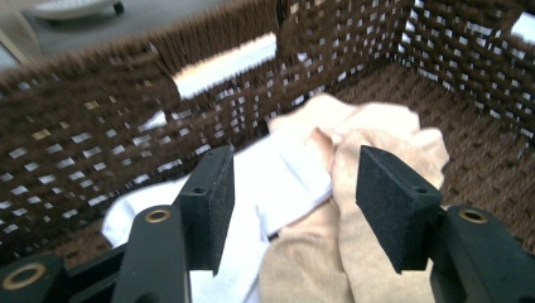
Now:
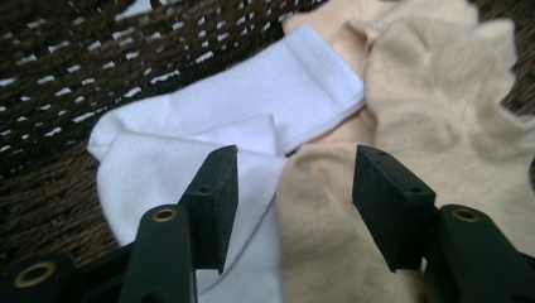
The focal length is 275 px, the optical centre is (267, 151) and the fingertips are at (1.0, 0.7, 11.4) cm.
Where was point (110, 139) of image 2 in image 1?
[123, 224]
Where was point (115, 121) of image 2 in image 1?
[126, 207]
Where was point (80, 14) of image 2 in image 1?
[112, 129]
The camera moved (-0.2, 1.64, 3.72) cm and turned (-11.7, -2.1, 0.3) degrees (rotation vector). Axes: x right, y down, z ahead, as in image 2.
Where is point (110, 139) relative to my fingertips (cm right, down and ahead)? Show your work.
In image 1: (123, 224)
Lens distortion: small
Without the rotation = (123, 224) rotated by (11.7, 2.1, -0.3) degrees = (140, 166)
Shift in x = 140 - 110 = 30 px
Pixels from centre = 140 - 267 = -127 px
Depth = (focal length × move right - pixels from centre × move ahead) / shift = (275 × (-0.2) - (-127) × 3.72) / 30 = (-55 - (-472.44)) / 30 = 417.44 / 30 = 13.9 cm
Right of the camera = (x - centre x) × depth / focal length = (110 - 267) × 13.9 / 275 = -7.9 cm
Down from the camera = (y - centre y) × depth / focal length = (139 - 151) × 13.9 / 275 = -0.6 cm
Offset = (right, down, depth) - fingertips = (-7.9, -0.6, 13.9) - (1.0, 0.7, 11.4) = (-8.9, -1.3, 2.5) cm
Between the fingers? no
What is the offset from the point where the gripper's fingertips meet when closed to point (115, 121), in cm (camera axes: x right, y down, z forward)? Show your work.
In image 1: (126, 207)
Lens distortion: small
Without the rotation = (126, 207) rotated by (11.7, 2.1, -0.3) degrees = (141, 150)
Shift in y = 150 - 121 = 29 px
Pixels from centre = 150 - 151 = -1 px
Depth = (focal length × move down - pixels from centre × move ahead) / shift = (275 × 1.64 - (-1) × 3.72) / 29 = (451 - (-3.72)) / 29 = 454.72 / 29 = 15.7 cm
Right of the camera = (x - centre x) × depth / focal length = (115 - 267) × 15.7 / 275 = -8.7 cm
Down from the camera = (y - centre y) × depth / focal length = (121 - 151) × 15.7 / 275 = -1.7 cm
Offset = (right, down, depth) - fingertips = (-8.7, -1.7, 15.7) - (1.0, 0.7, 11.4) = (-9.7, -2.4, 4.3) cm
Between the fingers? no
